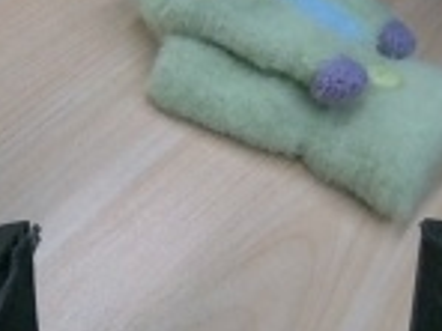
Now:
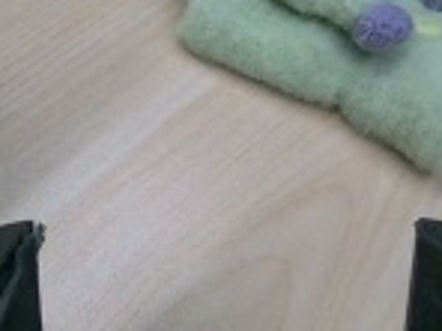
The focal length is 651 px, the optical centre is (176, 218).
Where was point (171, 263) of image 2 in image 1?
[141, 318]
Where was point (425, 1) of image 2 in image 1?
[382, 50]
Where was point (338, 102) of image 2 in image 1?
[300, 153]
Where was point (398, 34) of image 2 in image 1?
[353, 89]
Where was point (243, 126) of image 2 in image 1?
[209, 179]
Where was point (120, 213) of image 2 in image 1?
[92, 270]
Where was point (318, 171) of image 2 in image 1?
[282, 220]
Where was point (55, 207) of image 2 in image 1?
hidden
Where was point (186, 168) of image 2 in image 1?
[155, 223]
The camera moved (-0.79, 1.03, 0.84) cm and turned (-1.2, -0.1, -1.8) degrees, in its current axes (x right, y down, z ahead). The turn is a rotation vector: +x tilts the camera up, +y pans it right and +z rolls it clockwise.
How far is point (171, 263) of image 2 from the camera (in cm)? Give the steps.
In image 1: (141, 318)
Lens distortion: small
Without the rotation = (141, 318) rotated by (1.2, 0.1, 1.8) degrees = (139, 303)
Disparity in y = 303 - 263 = 40 px
Pixels from centre = 303 - 218 = 85 px
Depth = (focal length × move down - pixels from centre × move ahead) / disparity = (651 × 1.03 - 85 × 0.84) / 40 = (670.53 - 71.4) / 40 = 599.13 / 40 = 15.0 cm
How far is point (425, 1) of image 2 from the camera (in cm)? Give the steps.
In image 1: (382, 50)
Lens distortion: small
Without the rotation = (382, 50) rotated by (1.2, 0.1, 1.8) degrees = (390, 42)
Disparity in y = 42 - 1 = 41 px
Pixels from centre = 42 - 218 = -176 px
Depth = (focal length × move down - pixels from centre × move ahead) / disparity = (651 × 1.03 - (-176) × 0.84) / 41 = (670.53 - (-147.84)) / 41 = 818.37 / 41 = 20.0 cm
